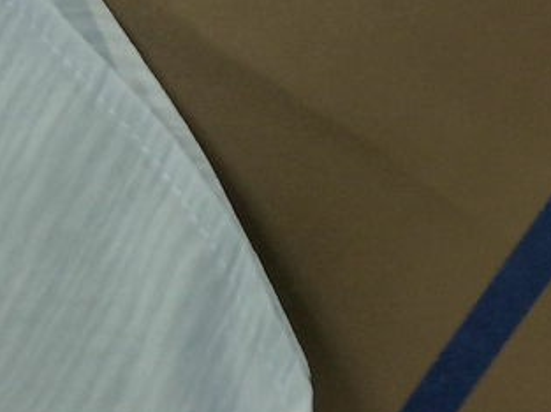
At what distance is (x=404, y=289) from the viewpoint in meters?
0.188

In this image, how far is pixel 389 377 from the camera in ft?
0.621

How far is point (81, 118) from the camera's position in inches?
7.24

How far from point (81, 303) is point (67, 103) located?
1.83 inches

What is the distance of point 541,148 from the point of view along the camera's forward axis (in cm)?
18.4

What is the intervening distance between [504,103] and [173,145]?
7.4cm

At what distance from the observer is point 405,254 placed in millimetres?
187

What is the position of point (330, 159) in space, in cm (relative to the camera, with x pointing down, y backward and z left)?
(-1.1, -18.6, -1.2)

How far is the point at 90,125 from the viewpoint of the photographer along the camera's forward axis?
0.184 metres

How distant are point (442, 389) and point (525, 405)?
0.058 ft

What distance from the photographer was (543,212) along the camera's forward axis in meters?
0.185

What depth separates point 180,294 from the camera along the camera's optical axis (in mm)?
182

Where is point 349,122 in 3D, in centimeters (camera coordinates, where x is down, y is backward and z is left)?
(-1.9, -18.5, -1.7)

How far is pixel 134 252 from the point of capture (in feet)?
0.608

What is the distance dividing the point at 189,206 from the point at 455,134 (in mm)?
61

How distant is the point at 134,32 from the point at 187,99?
20 millimetres

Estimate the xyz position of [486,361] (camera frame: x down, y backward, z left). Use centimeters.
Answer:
(3.4, -18.8, -4.6)
